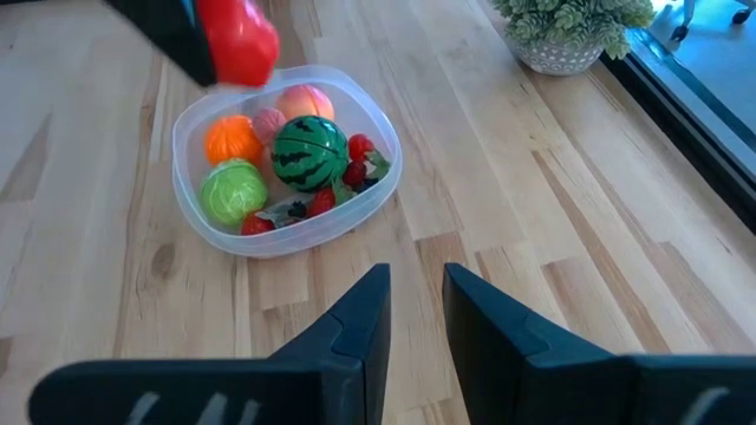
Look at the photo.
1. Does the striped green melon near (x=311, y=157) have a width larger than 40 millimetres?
Yep.
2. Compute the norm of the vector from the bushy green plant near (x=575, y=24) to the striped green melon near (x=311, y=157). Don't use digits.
Two hundred sixty-nine millimetres.
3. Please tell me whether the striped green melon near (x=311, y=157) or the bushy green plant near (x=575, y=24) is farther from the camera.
The bushy green plant.
